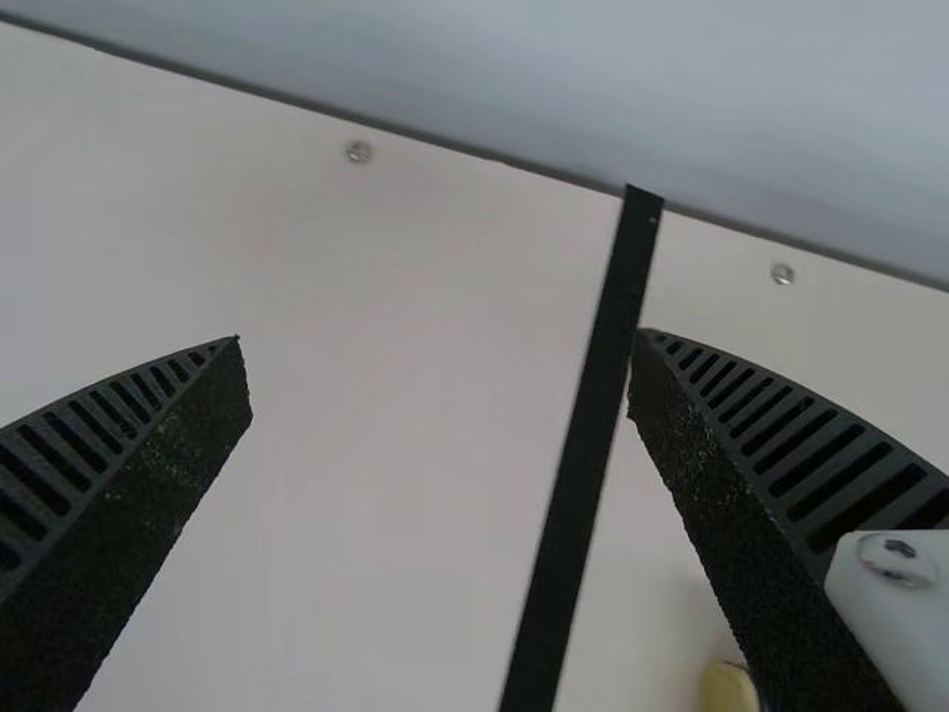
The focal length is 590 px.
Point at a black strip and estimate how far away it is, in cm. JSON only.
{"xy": [539, 653], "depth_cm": 27.2}
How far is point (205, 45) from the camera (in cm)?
36.9
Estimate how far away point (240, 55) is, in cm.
36.9
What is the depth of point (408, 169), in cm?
33.8
